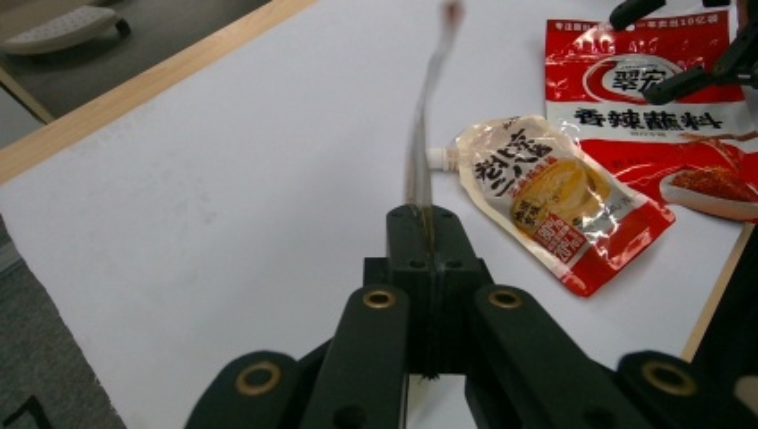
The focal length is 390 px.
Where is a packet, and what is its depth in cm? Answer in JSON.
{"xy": [585, 222], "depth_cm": 26.1}
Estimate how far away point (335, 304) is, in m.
0.270
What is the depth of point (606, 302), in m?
0.255
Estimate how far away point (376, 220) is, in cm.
30.6
